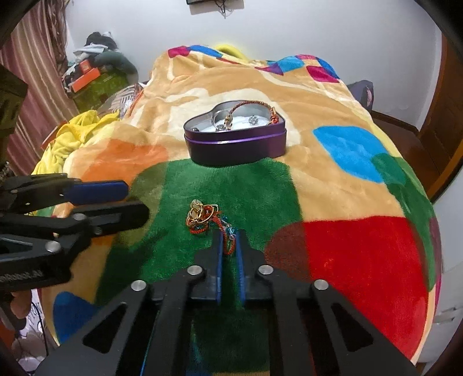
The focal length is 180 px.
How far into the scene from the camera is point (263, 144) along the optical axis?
15.4 centimetres

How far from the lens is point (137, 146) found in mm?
212

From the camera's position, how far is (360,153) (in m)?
0.153

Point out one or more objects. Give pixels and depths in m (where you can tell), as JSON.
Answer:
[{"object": "red-and-teal bracelet", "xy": [225, 228]}, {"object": "blanket", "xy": [341, 179], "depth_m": 0.131}, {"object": "tin", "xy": [236, 138], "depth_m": 0.149}]

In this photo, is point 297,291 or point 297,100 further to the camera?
point 297,100

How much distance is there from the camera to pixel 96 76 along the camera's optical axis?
1006mm

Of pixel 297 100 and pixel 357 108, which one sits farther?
pixel 357 108

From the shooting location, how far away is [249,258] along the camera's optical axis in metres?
0.091

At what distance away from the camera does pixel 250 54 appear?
1107 mm

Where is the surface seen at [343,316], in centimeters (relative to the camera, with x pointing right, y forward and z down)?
(4.6, 4.5, 4.9)

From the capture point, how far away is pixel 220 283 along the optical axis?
7.3cm

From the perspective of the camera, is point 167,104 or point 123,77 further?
point 123,77

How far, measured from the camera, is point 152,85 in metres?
0.528

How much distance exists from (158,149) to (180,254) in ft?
0.459

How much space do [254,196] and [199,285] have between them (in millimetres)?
84

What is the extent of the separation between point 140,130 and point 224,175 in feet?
0.506

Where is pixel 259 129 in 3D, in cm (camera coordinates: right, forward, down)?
(2.9, 14.6, -5.3)

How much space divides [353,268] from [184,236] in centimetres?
12.2
